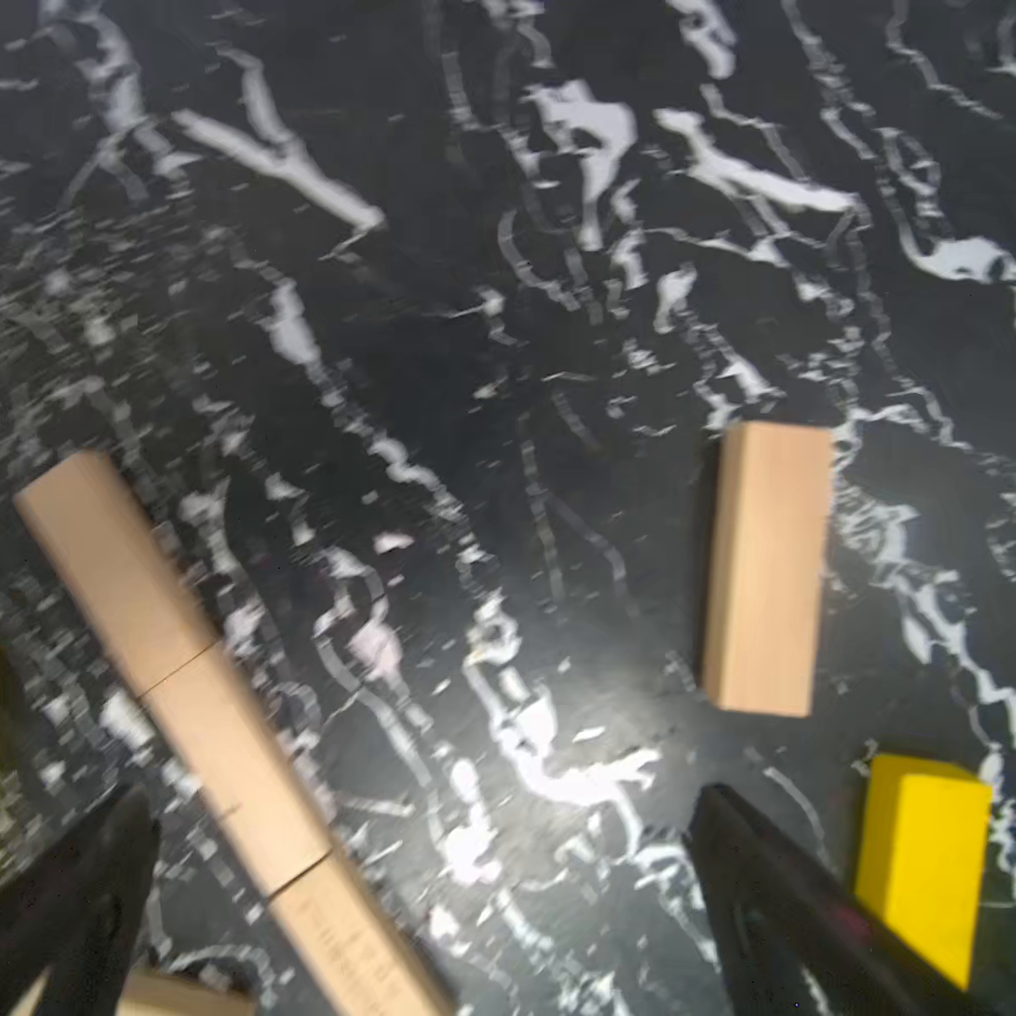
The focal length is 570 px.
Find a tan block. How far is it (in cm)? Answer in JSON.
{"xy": [85, 516], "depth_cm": 18.9}
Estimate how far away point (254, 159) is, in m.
0.203
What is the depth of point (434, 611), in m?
0.203
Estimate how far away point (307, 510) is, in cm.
20.3
